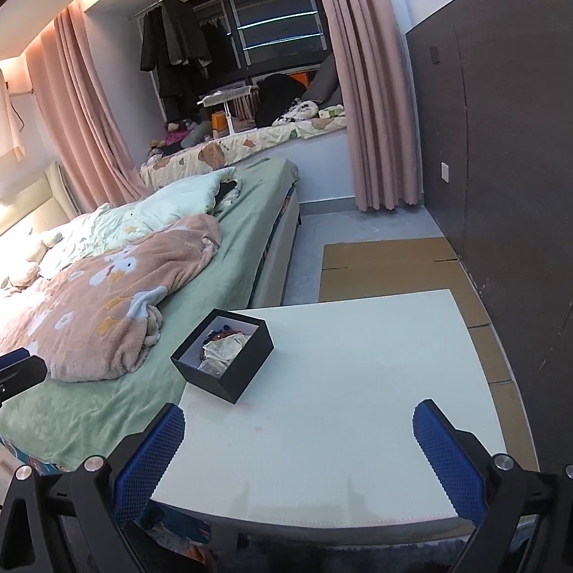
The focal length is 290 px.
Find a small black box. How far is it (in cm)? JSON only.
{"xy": [228, 387], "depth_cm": 37.3}
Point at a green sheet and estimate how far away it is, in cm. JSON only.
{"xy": [61, 423], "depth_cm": 41.4}
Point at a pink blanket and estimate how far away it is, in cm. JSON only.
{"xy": [92, 321], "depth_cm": 49.9}
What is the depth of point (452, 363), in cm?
36.0
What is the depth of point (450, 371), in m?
0.351
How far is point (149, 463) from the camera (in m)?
0.078
